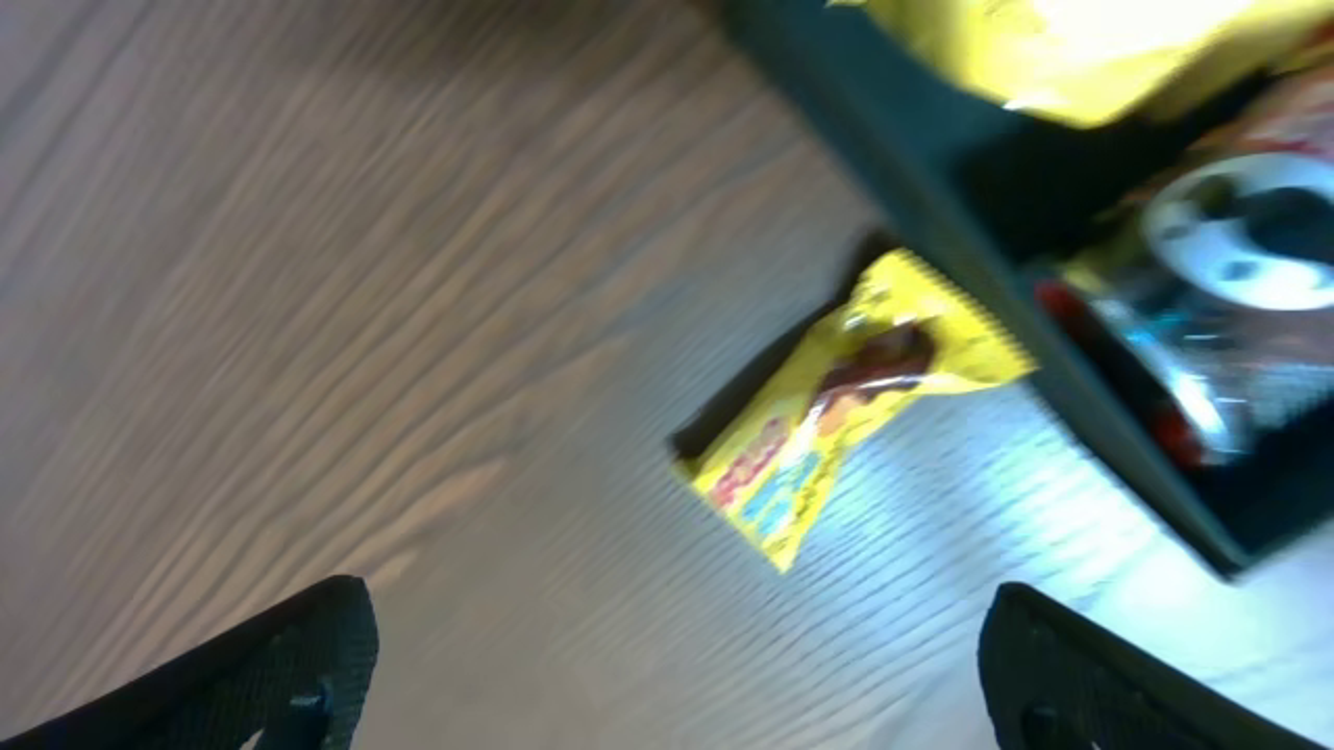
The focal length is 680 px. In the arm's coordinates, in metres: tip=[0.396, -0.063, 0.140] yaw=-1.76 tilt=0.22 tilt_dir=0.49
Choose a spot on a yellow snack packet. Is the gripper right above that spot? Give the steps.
Yellow snack packet: pixel (909, 342)
Spot straight below the gripper: (728, 351)
Gap right in the picture ≈ 0.057 m
Gap up in the picture ≈ 0.011 m
Picture right, in the arm's axes = (cos(yaw), sin(yaw)) = (cos(-1.76), sin(-1.76)) = (-0.188, -0.982)
Picture up, in the arm's axes = (-sin(yaw), cos(yaw)) = (0.982, -0.188)
Move = gap right × picture right + gap up × picture up = 0.057 × (-0.188, -0.982) + 0.011 × (0.982, -0.188) = (0.000, -0.058) m
Target = tip + move = (0.396, -0.063) + (0.000, -0.058) = (0.396, -0.121) m
Length of the move = √(0.000² + (-0.058)²) = 0.058 m
Lined up (within 0.02 m)? 0.058 ≥ 0.02, so no
